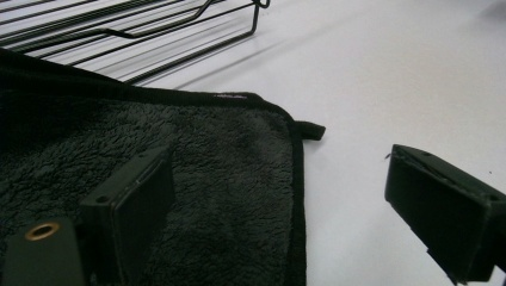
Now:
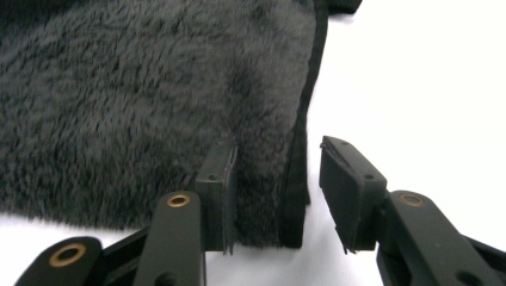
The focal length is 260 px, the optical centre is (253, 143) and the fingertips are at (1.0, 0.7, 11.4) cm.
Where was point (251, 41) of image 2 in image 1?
[239, 168]
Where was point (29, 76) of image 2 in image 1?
[16, 210]
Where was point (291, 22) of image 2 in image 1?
[272, 151]
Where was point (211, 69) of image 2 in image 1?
[202, 196]
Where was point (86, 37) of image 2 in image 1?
[82, 166]
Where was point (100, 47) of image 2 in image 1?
[94, 174]
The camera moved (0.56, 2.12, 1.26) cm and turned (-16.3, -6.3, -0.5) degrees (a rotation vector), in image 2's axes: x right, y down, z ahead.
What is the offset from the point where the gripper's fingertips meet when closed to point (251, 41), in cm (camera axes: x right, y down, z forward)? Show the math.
Same point in image 1: (239, 168)
Lens distortion: small
With the camera's turn undone = (239, 168) rotated by (16.3, 6.3, 0.5) degrees = (268, 93)
Disparity in y = 93 - 41 = 52 px
Pixels from centre = 93 - 143 = -50 px
Depth = (focal length · move down - pixels from centre · move ahead) / disparity = (260 · 2.12 - (-50) · 1.26) / 52 = (551.2 - (-63)) / 52 = 614.2 / 52 = 11.8 cm
Right of the camera = (x - centre x) · depth / focal length = (251 - 253) · 11.8 / 260 = -0.1 cm
Down from the camera = (y - centre y) · depth / focal length = (41 - 143) · 11.8 / 260 = -4.6 cm
From the fingertips = (right, down, depth) - fingertips = (-0.1, -4.6, 11.8) - (1.0, 0.7, 11.4) = (-1.1, -5.3, 0.4) cm
Between the fingers? no
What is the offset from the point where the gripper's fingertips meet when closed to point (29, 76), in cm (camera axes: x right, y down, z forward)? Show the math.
Same point in image 1: (16, 210)
Lens distortion: small
With the camera's turn undone = (16, 210) rotated by (16.3, 6.3, 0.5) degrees = (69, 130)
Disparity in y = 130 - 76 = 54 px
Pixels from centre = 130 - 143 = -13 px
Depth = (focal length · move down - pixels from centre · move ahead) / disparity = (260 · 2.12 - (-13) · 1.26) / 54 = (551.2 - (-16.38)) / 54 = 567.58 / 54 = 10.5 cm
Right of the camera ≈ -9.2 cm
Down from the camera ≈ -2.7 cm
From the fingertips = (right, down, depth) - fingertips = (-9.2, -2.7, 10.5) - (1.0, 0.7, 11.4) = (-10.2, -3.4, -0.9) cm
Between the fingers? no
